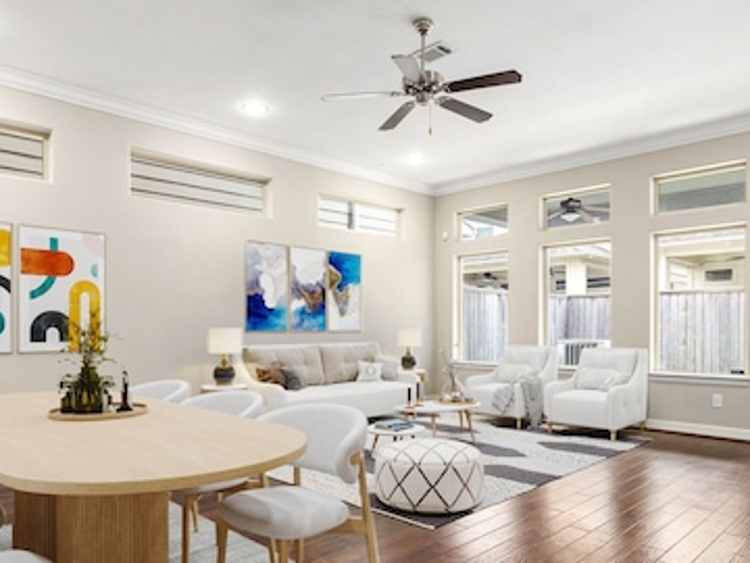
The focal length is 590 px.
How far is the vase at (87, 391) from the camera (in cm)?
246.1
